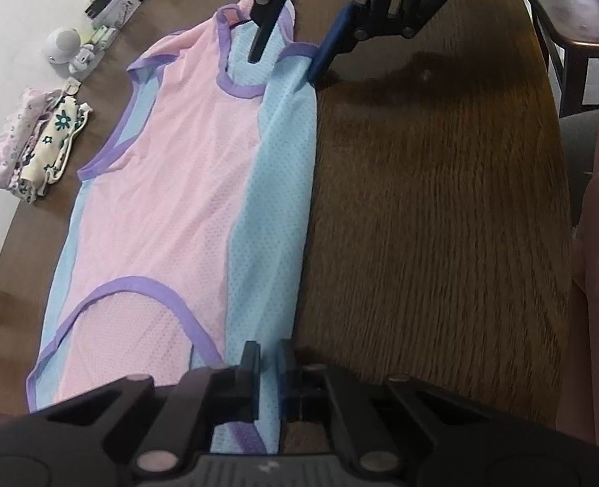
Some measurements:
Question: Estimate how far from the lens pixel column 461, row 303 is. [centimetres]
Answer: Roughly 14.0 cm from the viewpoint.

Question: What distance is pixel column 328, row 126 from the camera at, in centimetres?
Answer: I'd estimate 21.4 cm.

Question: Along the viewing direction, how far away is pixel column 133, row 190, in centimetres?
Answer: It's 30.0 cm away.

Question: Measure how far pixel column 267, row 247 and pixel column 416, row 350 are from each other. [centimetres]
Answer: Estimated: 9.3 cm.

Question: Tell me the distance from the viewpoint to pixel column 416, row 350. [centimetres]
Answer: Looks like 14.2 cm.

Question: How far from the camera would you say pixel column 267, row 247 is, in centimetres?
Answer: That's 19.6 cm.

Question: From pixel column 133, row 190, how far is pixel column 328, row 126, in centimetres?
Answer: Best guess: 18.3 cm.

Question: For this image, is pixel column 74, row 350 less than 60 cm away from the camera? (yes/no)
Answer: Yes.

